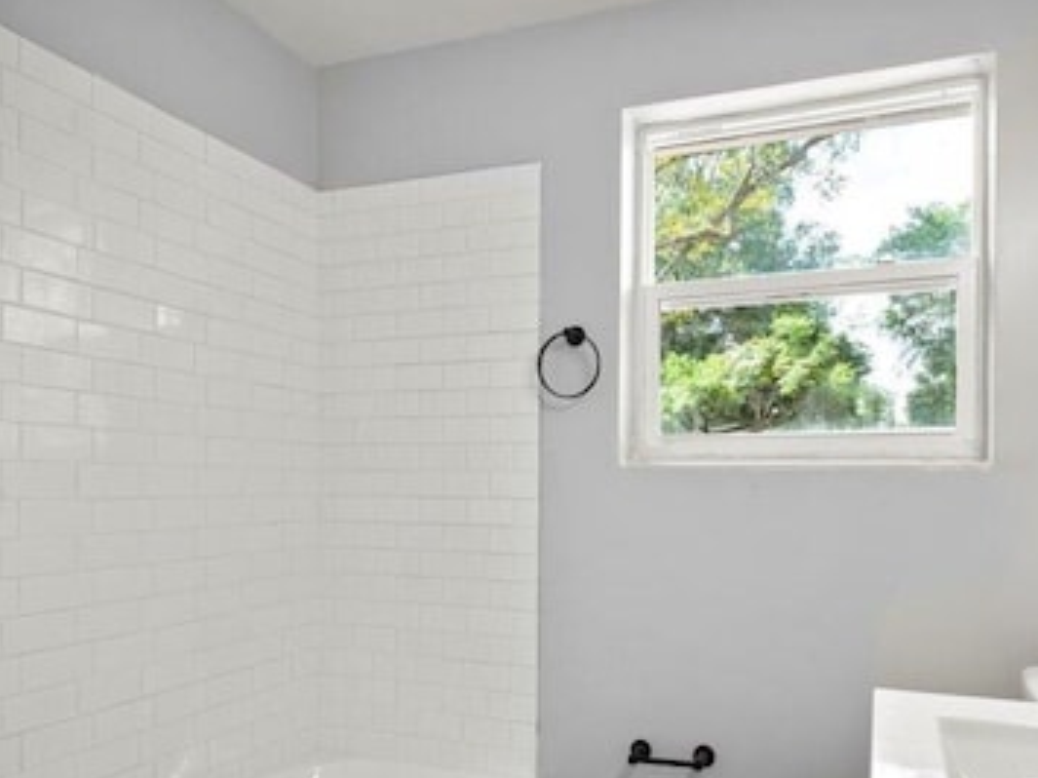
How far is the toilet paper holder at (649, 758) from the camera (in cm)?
214.1
